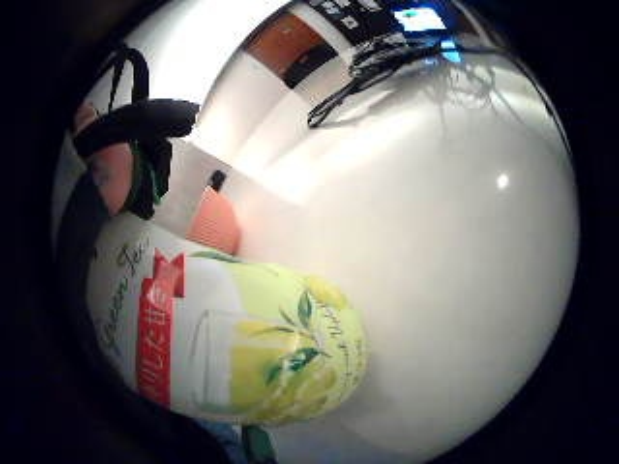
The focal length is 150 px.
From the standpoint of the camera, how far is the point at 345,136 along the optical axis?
0.468 feet

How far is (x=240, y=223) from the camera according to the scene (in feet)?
0.732

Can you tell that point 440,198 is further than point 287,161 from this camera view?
No

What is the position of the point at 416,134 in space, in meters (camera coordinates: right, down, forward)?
(0.083, -0.072, 0.090)

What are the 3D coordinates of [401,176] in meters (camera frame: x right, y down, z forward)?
(0.060, -0.032, 0.089)

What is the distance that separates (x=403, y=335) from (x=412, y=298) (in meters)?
0.021

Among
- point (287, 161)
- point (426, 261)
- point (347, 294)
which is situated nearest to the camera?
point (426, 261)

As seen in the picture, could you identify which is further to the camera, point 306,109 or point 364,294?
point 306,109

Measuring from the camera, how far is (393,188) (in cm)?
9.0

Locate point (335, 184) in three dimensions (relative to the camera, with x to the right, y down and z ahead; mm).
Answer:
(19, -34, 125)

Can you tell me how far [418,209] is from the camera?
0.075 m

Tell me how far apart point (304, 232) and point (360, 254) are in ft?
0.180

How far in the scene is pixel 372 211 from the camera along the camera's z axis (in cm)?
9.5

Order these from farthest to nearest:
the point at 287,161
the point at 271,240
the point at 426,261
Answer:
1. the point at 287,161
2. the point at 271,240
3. the point at 426,261

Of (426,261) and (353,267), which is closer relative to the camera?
(426,261)

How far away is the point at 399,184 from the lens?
0.289ft

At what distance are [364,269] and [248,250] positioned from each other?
15.1 cm

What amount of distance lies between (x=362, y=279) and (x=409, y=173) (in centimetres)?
7.7

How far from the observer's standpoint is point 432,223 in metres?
0.067

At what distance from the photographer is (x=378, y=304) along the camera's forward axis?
0.233 feet

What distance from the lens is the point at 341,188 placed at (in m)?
0.119

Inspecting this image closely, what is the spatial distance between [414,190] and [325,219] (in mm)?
69

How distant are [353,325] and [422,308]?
0.037 metres
